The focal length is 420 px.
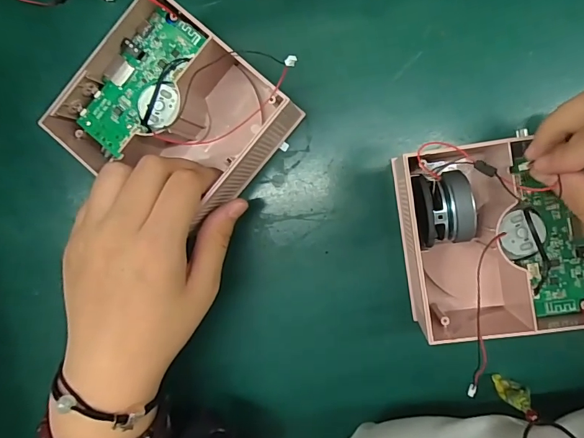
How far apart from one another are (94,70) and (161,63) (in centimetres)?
3.5

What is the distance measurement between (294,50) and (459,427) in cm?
23.0

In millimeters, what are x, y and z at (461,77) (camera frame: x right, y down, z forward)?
(105, -87, 245)

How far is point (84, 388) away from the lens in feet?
0.704

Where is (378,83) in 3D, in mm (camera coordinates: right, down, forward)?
(55, -86, 254)

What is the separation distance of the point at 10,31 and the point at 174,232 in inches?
7.60

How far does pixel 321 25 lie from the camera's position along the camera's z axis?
0.255 m

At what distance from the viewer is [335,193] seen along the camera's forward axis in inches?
10.46

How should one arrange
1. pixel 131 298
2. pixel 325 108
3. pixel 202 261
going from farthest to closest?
pixel 325 108 → pixel 202 261 → pixel 131 298

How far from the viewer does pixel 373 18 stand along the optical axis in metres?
0.250

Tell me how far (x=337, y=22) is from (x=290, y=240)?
141 mm

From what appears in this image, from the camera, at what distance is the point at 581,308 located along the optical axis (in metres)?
0.219

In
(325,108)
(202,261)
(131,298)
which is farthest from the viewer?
(325,108)

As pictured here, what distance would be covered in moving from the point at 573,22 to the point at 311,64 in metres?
0.163

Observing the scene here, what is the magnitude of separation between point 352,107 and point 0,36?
0.234 m

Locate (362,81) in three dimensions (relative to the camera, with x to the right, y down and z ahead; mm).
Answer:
(44, -87, 255)

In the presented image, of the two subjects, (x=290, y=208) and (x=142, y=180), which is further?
(x=290, y=208)

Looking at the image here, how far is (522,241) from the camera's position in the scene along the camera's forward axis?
21.6 centimetres

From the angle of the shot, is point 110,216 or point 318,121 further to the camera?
point 318,121

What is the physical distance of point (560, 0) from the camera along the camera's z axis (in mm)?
235

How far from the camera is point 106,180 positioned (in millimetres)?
216

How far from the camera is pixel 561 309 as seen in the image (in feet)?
0.716
